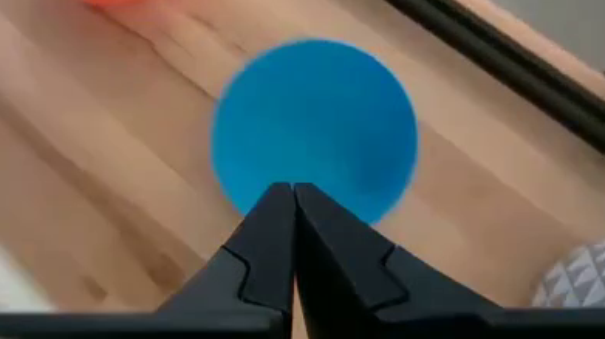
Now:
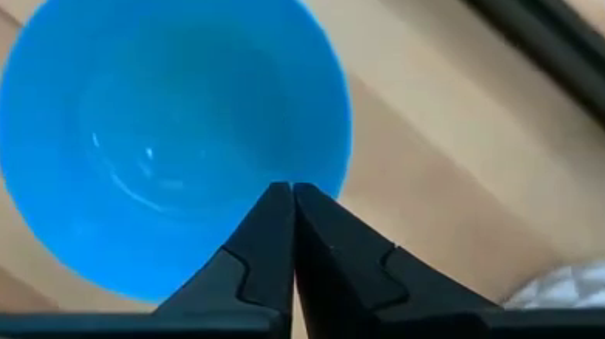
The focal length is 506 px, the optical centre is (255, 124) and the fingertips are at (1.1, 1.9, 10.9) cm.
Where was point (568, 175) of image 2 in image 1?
[572, 179]
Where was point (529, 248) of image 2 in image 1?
[555, 234]
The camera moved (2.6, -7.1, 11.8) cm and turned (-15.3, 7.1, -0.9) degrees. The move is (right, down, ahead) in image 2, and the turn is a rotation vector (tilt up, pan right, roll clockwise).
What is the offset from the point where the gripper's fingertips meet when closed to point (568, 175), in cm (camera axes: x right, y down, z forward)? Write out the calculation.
Match in image 1: (572, 179)
Lens distortion: small
Corrected for the turn = (572, 179) rotated by (15.3, -7.1, 0.9) degrees = (492, 48)
Parallax in y = 48 - 175 = -127 px
Pixels from centre = 48 - 124 = -76 px
Depth = (focal length · move down - pixels from centre · move ahead) / parallax = (506 · (-7.1) - (-76) · 11.8) / (-127) = (-3592.6 - (-896.8)) / (-127) = -2695.8 / (-127) = 21.2 cm
Right of the camera ≈ 13.3 cm
Down from the camera ≈ 2.2 cm
Offset = (right, down, depth) - fingertips = (13.3, 2.2, 21.2) - (1.1, 1.9, 10.9) = (12.2, 0.3, 10.3) cm
Would the fingertips close on that exact spot? no
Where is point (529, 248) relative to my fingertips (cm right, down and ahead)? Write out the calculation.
Match in image 1: (555, 234)
Lens distortion: small
Corrected for the turn = (555, 234) rotated by (15.3, -7.1, 0.9) degrees = (470, 98)
Parallax in y = 98 - 248 = -150 px
Pixels from centre = 98 - 124 = -26 px
Depth = (focal length · move down - pixels from centre · move ahead) / parallax = (506 · (-7.1) - (-26) · 11.8) / (-150) = (-3592.6 - (-306.8)) / (-150) = -3285.8 / (-150) = 21.9 cm
Right of the camera = (x - centre x) · depth / focal length = (529 - 255) · 21.9 / 506 = 11.9 cm
Down from the camera = (y - centre y) · depth / focal length = (248 - 124) · 21.9 / 506 = 5.4 cm
Offset = (right, down, depth) - fingertips = (11.9, 5.4, 21.9) - (1.1, 1.9, 10.9) = (10.8, 3.5, 11.0) cm
Would the fingertips close on that exact spot? no
